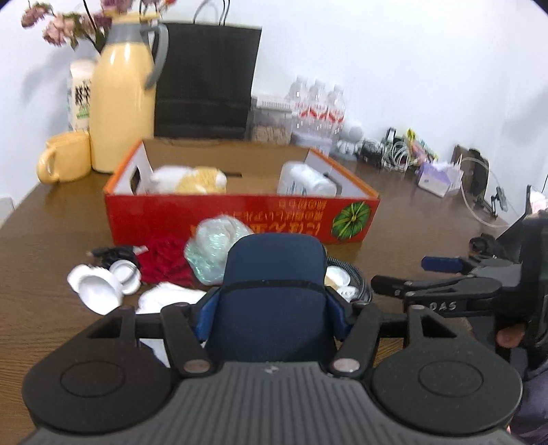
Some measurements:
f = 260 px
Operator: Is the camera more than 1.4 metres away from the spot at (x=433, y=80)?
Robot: No
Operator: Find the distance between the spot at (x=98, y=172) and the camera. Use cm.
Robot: Somewhere near 41.2 centimetres.
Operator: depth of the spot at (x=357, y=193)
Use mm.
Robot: Depth: 359 millimetres.
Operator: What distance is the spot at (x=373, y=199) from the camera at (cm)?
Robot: Around 31.2 centimetres.
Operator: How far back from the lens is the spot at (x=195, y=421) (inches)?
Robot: Its depth is about 1.5 inches.
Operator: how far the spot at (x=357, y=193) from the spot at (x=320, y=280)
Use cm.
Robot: Just about 26.4 centimetres.
